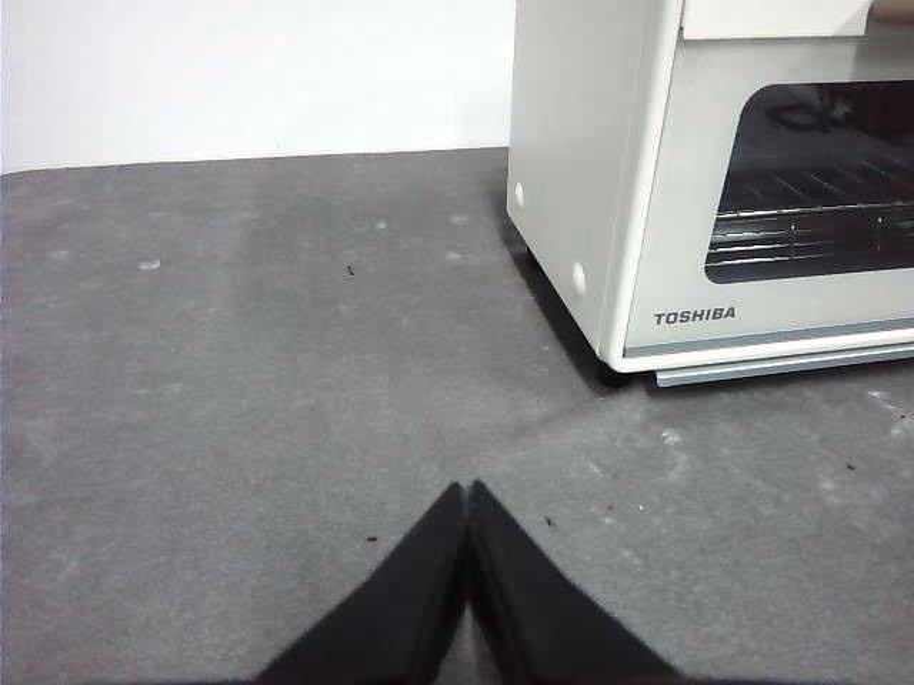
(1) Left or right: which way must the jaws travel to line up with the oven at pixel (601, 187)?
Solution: Right.
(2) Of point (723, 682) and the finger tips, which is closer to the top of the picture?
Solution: The finger tips.
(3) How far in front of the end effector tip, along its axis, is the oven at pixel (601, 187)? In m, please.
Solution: About 0.198 m.
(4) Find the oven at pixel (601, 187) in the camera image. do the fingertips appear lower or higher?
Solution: Lower.
